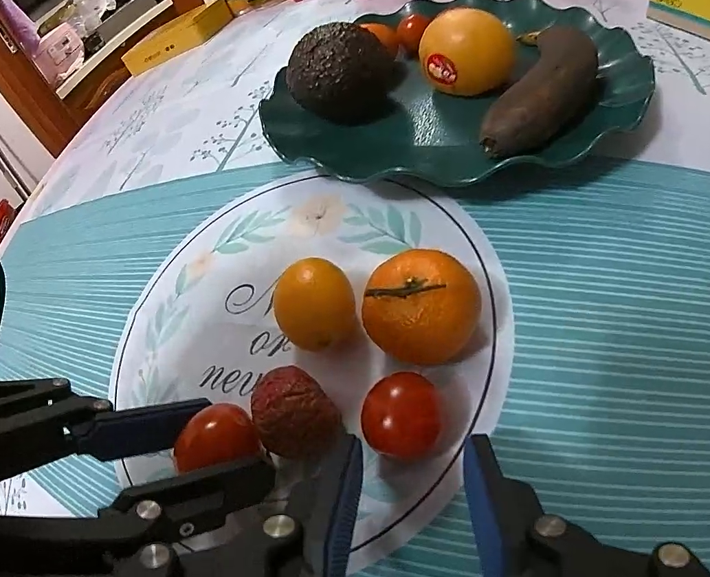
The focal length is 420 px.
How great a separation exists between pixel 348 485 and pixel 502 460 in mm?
57

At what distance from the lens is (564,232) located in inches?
6.29

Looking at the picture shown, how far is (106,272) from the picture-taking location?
261 mm

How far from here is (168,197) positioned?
0.922 ft

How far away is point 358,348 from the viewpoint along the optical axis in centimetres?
16.1

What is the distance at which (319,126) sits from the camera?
244 mm

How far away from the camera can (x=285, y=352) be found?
0.171 m

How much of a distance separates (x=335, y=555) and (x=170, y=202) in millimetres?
267

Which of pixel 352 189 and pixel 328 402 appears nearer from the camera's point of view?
pixel 328 402

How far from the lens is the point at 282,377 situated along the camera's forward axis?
0.445ft

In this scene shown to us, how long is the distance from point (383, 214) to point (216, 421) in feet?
0.387

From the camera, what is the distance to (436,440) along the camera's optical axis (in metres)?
0.121

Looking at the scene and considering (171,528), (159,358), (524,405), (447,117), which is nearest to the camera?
(171,528)

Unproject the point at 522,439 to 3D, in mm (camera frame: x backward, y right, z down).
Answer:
(-122, 54, 48)

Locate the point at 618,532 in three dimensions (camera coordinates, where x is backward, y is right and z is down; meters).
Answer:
(-0.094, 0.079, 0.074)

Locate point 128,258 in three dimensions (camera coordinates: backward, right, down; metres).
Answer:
(-0.257, -0.156, -0.024)

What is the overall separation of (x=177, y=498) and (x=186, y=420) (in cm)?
4.3

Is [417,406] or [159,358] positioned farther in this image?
[159,358]

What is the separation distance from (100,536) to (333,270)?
0.117 m

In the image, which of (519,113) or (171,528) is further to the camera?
(519,113)

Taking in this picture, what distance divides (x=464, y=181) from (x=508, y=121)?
0.039m

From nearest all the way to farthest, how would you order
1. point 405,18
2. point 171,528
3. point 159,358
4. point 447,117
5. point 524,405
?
point 171,528 → point 524,405 → point 159,358 → point 447,117 → point 405,18

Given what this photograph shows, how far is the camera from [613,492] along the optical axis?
0.101 metres
